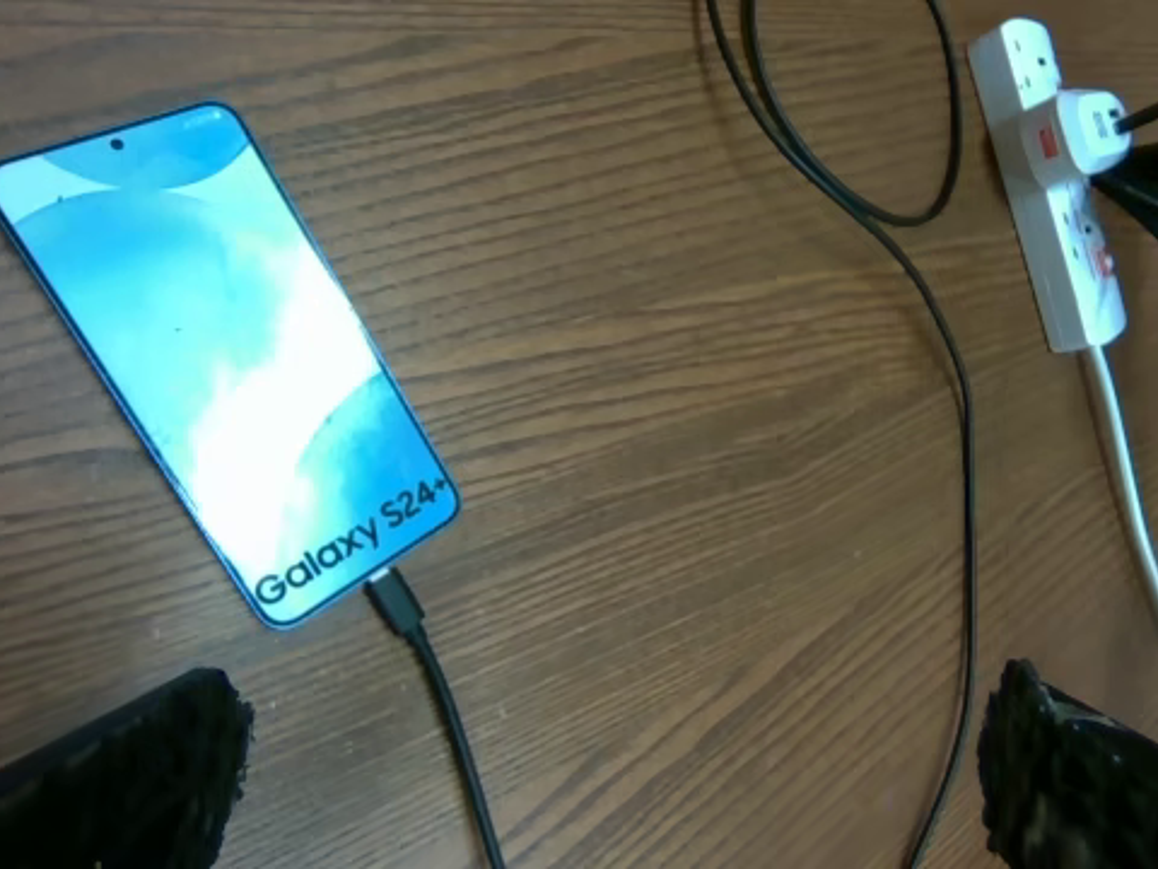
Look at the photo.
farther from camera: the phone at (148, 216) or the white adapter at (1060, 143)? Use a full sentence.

Checking the phone at (148, 216) against the white adapter at (1060, 143), the farther from the camera turns out to be the white adapter.

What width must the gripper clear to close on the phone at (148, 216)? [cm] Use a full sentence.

The physical width of the phone at (148, 216) comes out to 7.6 centimetres.

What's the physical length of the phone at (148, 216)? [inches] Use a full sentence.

Measured along its longest side, the phone at (148, 216) is about 6.2 inches.

